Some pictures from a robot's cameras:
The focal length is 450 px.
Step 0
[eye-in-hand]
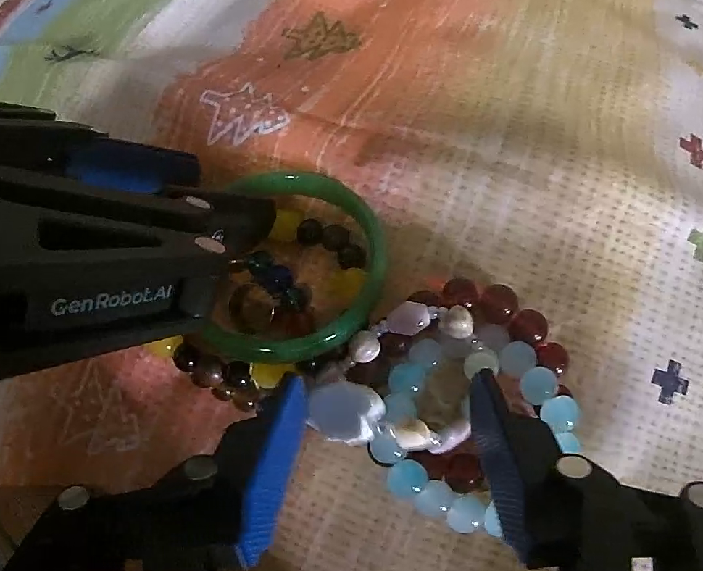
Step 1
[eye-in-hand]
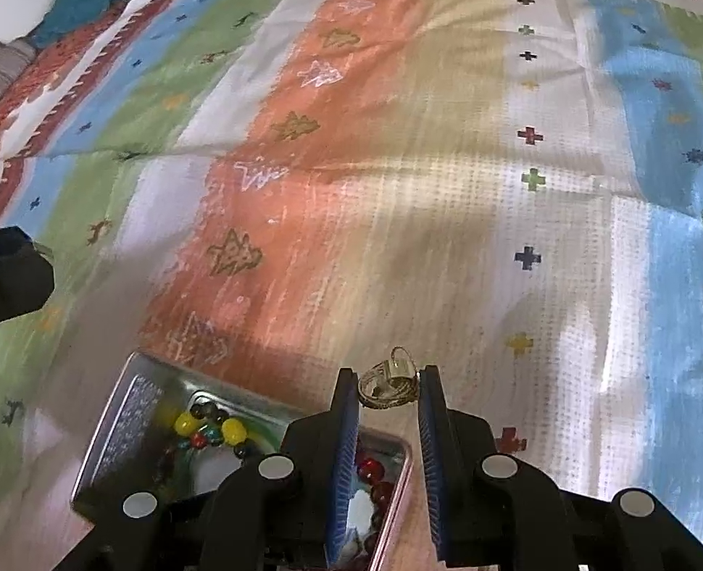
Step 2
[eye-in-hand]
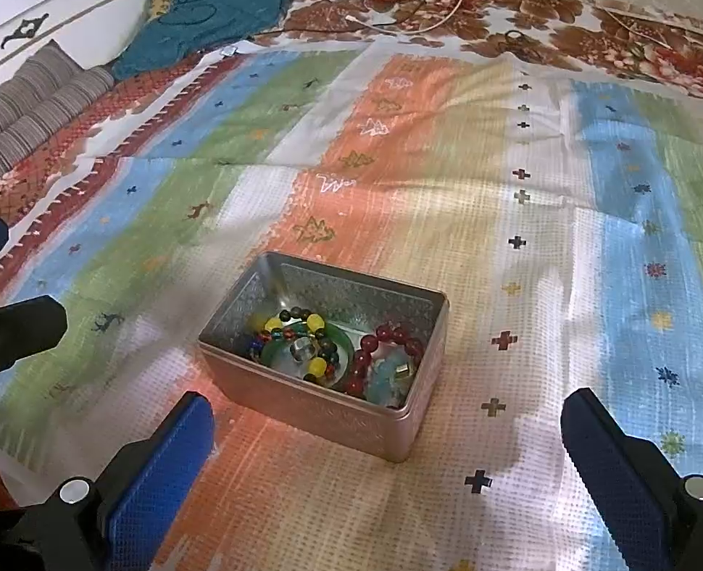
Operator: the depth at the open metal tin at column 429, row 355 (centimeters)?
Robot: about 25.3 centimeters
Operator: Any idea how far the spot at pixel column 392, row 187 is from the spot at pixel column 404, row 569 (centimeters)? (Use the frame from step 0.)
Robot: about 13.0 centimeters
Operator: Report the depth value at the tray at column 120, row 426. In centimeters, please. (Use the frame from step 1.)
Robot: about 19.2 centimeters
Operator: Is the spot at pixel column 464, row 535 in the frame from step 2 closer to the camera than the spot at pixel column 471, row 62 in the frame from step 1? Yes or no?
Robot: yes
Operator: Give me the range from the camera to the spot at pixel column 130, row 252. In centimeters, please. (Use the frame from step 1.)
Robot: about 30.5 centimeters
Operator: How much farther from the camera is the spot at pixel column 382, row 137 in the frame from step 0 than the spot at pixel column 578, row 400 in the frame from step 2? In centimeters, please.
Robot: 6.1 centimeters
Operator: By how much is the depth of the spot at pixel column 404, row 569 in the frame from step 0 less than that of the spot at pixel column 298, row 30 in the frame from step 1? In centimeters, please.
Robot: 30.0 centimeters
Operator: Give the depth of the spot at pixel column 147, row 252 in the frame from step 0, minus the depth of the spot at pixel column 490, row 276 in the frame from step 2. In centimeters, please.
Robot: -29.1 centimeters
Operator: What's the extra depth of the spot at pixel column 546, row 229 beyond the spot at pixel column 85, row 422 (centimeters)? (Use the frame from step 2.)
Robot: about 9.5 centimeters
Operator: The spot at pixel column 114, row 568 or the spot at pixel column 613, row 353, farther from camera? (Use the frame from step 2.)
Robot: the spot at pixel column 613, row 353
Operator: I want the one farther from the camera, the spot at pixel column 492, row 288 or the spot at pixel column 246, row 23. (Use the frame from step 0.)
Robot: the spot at pixel column 246, row 23
